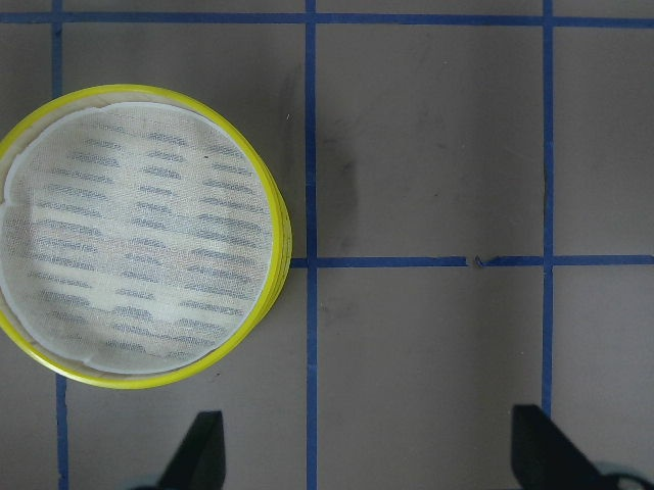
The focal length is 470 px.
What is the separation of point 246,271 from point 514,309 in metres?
0.276

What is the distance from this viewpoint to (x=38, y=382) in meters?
0.458

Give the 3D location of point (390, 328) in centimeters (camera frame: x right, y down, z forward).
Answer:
(5.8, 8.6, 47.1)

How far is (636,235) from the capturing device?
18.84 inches

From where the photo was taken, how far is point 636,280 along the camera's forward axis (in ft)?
1.575

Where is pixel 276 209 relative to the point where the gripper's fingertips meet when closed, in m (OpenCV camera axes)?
(-0.051, -0.083, 0.179)

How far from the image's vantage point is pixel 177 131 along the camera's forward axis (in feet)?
1.205

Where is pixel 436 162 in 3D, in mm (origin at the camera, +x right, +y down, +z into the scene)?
(103, -78, 468)

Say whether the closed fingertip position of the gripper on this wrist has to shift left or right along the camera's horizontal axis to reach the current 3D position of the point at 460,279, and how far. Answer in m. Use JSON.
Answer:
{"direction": "right", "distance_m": 0.116}

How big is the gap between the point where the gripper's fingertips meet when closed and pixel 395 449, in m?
0.353

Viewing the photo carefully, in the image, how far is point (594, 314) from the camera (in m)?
0.480

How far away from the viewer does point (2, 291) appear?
0.347 m

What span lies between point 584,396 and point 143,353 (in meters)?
0.426

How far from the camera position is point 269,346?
46.6 centimetres

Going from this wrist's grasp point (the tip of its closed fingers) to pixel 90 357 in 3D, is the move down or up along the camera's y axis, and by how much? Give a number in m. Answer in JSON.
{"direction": "down", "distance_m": 0.027}

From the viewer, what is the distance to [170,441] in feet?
1.526

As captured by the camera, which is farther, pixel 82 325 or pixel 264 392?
pixel 264 392

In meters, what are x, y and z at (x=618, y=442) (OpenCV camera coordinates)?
(0.295, 0.208, 0.486)

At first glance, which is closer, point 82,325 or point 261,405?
point 82,325

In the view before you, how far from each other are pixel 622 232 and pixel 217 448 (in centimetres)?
47.8

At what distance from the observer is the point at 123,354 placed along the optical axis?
36.1cm

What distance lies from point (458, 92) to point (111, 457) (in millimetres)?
497

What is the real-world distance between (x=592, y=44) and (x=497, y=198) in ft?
0.597

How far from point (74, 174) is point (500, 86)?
0.394 m

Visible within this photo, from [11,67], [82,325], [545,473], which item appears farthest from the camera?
[11,67]

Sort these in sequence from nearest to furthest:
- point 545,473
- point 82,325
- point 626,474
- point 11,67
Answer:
1. point 545,473
2. point 82,325
3. point 11,67
4. point 626,474

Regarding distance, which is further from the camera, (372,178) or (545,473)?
(372,178)
